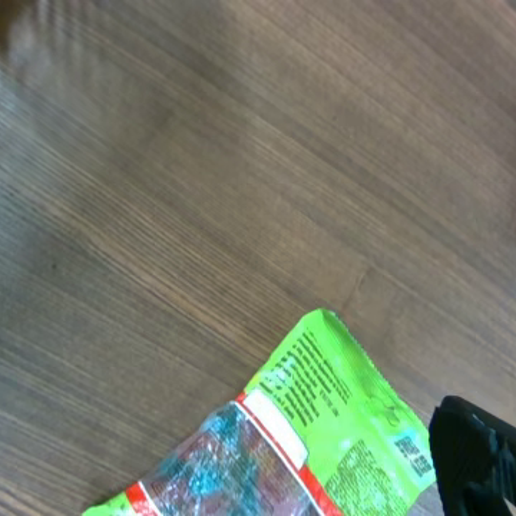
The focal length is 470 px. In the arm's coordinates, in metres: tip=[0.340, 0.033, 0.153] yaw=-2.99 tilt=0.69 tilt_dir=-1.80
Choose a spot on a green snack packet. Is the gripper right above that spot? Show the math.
Green snack packet: pixel (313, 449)
Where the gripper would land: (108, 373)
Gap right in the image ≈ 0.112 m
Gap up in the image ≈ -0.041 m
Image right, in the arm's axes = (cos(yaw), sin(yaw)) = (cos(-2.99), sin(-2.99)) = (-0.989, -0.151)
Image up, in the arm's axes = (-sin(yaw), cos(yaw)) = (0.151, -0.989)
Move = gap right × image right + gap up × image up = 0.112 × (-0.989, -0.151) + (-0.041) × (0.151, -0.989) = (-0.117, 0.024) m
Target = tip + move = (0.340, 0.033) + (-0.117, 0.024) = (0.223, 0.057) m
Distance to move = √((-0.117)² + 0.024²) = 0.119 m
Lined up (within 0.02 m)? 0.119 ≥ 0.02, so no
